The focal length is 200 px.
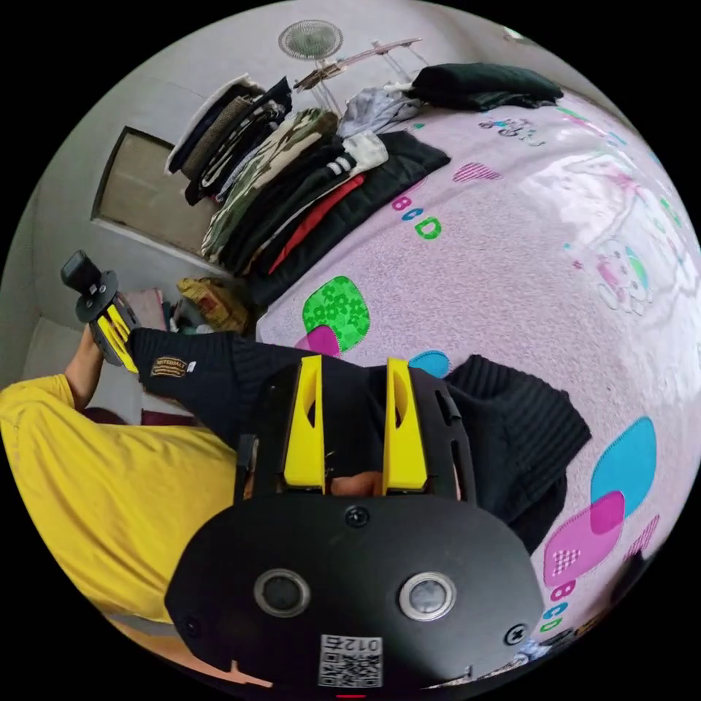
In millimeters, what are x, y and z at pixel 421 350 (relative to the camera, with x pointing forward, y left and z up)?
(215, -79, 7)

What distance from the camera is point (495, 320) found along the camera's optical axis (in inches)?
7.03

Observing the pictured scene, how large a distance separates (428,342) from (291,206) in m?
0.287

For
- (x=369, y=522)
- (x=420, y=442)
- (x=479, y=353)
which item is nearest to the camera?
(x=369, y=522)

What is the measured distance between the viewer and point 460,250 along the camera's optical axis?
213 millimetres

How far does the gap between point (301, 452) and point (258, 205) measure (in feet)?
1.188

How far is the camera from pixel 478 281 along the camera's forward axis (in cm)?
19.5

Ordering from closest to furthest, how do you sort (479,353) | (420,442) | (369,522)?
(369,522) → (420,442) → (479,353)

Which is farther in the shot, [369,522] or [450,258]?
[450,258]

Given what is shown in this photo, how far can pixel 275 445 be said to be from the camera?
67 millimetres

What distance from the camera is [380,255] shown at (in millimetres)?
270

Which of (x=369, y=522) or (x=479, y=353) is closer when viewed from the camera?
(x=369, y=522)

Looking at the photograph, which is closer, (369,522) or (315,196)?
(369,522)

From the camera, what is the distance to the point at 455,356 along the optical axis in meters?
0.194

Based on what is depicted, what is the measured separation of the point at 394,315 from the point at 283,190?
0.848 ft

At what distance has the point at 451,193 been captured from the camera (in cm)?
23.4

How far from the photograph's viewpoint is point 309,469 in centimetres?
6.1

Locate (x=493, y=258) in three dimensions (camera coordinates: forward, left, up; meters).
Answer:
(0.189, -0.170, 0.116)

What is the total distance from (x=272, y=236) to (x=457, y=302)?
0.302 m

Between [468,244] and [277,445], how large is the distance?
0.935ft

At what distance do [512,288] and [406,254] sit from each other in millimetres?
142

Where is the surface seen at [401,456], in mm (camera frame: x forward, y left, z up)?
(65, -18, -34)

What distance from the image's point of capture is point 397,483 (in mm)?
57
